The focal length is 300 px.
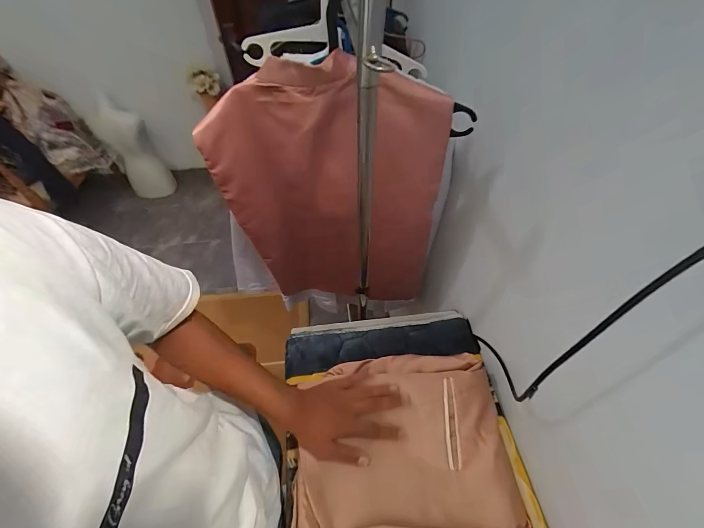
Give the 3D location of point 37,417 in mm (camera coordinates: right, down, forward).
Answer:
(-183, 89, 175)

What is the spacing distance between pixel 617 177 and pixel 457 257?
0.383m

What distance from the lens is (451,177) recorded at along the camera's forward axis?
65.4 cm

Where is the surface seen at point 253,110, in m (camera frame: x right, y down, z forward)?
(-0.160, -0.250, 0.492)

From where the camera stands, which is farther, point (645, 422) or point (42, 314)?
point (645, 422)

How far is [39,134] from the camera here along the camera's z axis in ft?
6.066

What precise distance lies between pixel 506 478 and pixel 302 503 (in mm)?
322

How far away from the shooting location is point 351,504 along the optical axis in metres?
0.459

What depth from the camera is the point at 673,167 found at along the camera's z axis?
64.8 centimetres

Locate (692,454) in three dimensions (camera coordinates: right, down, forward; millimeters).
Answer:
(406, 226, 358)

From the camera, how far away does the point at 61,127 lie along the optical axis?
6.480 ft

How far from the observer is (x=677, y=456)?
363 mm

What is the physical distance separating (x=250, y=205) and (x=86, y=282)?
420 millimetres

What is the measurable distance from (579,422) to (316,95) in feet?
2.033

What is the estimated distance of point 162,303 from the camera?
366mm

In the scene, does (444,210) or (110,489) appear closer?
(110,489)

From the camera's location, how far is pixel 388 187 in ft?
1.937

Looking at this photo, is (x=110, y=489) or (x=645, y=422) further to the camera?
(x=645, y=422)

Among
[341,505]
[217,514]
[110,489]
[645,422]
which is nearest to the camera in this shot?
[110,489]

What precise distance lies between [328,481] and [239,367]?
22.7 centimetres

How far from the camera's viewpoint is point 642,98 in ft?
1.900

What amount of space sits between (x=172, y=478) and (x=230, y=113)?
1.573ft

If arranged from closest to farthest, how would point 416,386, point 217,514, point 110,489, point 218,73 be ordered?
point 110,489 < point 217,514 < point 416,386 < point 218,73
